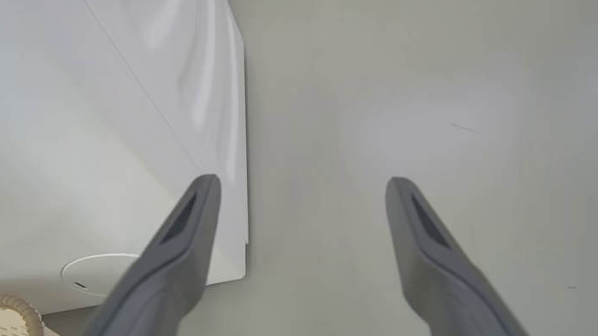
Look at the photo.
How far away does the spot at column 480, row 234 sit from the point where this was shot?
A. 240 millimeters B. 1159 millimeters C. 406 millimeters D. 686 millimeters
C. 406 millimeters

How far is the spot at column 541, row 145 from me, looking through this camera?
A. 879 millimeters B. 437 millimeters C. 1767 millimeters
B. 437 millimeters

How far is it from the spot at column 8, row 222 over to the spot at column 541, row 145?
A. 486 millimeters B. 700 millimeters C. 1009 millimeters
A. 486 millimeters

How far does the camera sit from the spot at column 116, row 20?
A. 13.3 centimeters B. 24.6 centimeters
B. 24.6 centimeters

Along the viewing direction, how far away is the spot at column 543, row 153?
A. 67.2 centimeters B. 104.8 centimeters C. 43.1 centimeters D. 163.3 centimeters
C. 43.1 centimeters

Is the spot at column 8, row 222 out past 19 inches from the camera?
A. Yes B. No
B. No

